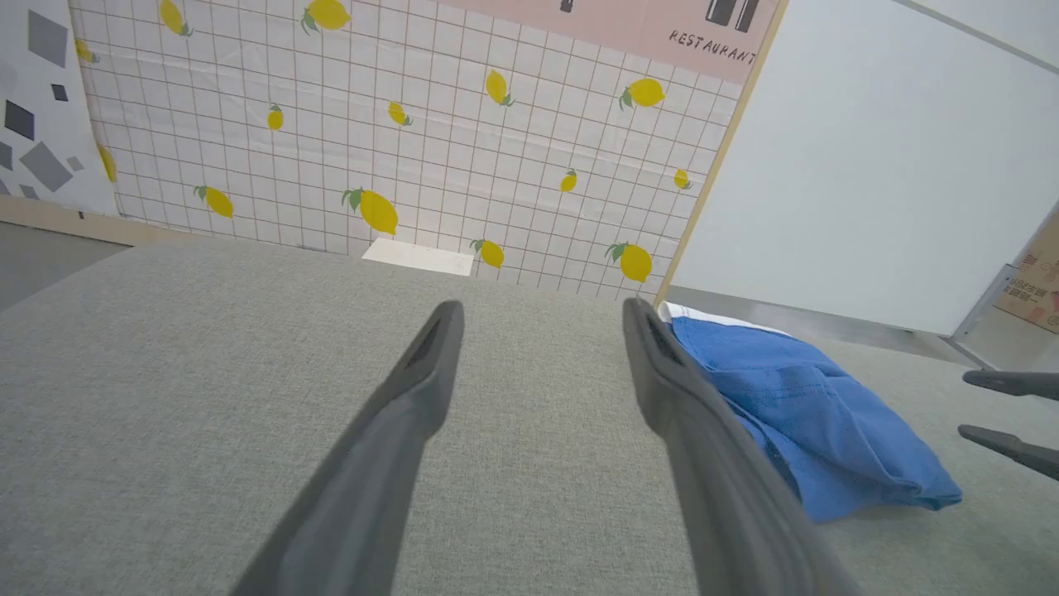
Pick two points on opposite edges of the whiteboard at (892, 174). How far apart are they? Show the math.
True size ≈ 77.2 cm
Edge pixels: (832, 313), (955, 29)
Apparent size = √((955 − 832)² + (313 − 29)²) = 309 px
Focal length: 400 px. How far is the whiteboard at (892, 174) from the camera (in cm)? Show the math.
Distance from the camera = focal length × true size / apparent size = 400 × 77.2 / 309 = 99.9 cm
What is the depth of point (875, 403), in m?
0.268
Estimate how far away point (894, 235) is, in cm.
110.1
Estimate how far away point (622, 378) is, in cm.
30.9
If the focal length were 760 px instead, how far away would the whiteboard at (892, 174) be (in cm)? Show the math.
Distance from the camera = focal length × true size / apparent size = 760 × 77.2 / 309 = 189.9 cm
